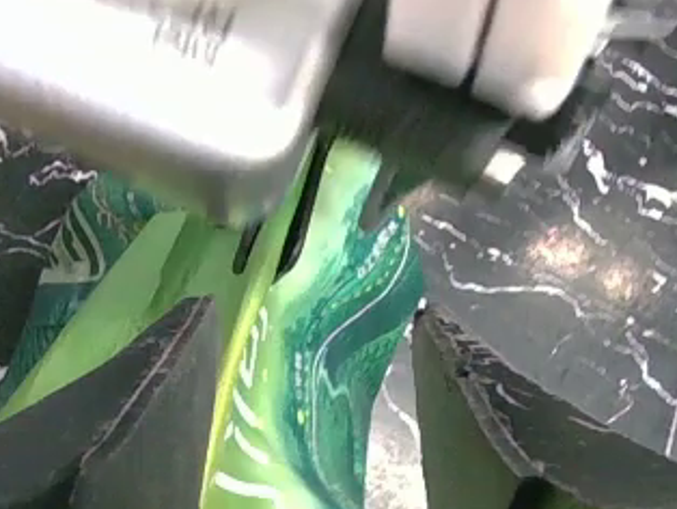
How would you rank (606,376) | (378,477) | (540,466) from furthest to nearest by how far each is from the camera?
(606,376), (378,477), (540,466)

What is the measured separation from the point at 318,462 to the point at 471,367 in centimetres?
15.6

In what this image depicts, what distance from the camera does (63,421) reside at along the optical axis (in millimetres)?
89

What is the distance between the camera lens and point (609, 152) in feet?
1.528

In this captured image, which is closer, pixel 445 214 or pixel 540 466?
pixel 540 466

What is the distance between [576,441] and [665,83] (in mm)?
452

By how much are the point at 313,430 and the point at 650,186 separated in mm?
285

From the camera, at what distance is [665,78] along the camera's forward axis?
49.1 centimetres

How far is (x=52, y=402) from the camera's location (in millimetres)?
96

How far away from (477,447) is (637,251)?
1.260 feet

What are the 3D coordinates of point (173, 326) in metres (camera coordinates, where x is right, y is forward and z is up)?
(-0.025, 0.127, -0.011)

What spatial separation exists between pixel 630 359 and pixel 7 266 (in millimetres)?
305

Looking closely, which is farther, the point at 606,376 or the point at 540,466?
the point at 606,376

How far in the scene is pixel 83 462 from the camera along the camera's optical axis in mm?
78

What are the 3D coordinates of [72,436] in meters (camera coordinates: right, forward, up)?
(-0.027, 0.085, -0.018)

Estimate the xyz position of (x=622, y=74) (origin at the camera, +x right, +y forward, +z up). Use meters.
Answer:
(0.164, 0.484, 0.105)

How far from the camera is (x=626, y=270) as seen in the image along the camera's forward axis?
0.446 m

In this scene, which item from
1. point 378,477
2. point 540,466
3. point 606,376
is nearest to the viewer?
point 540,466

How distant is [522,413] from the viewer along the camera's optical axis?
96 mm

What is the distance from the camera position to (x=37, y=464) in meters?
0.076

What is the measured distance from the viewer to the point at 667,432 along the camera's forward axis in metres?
0.426

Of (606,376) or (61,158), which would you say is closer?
(61,158)

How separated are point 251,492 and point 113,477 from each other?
0.121m
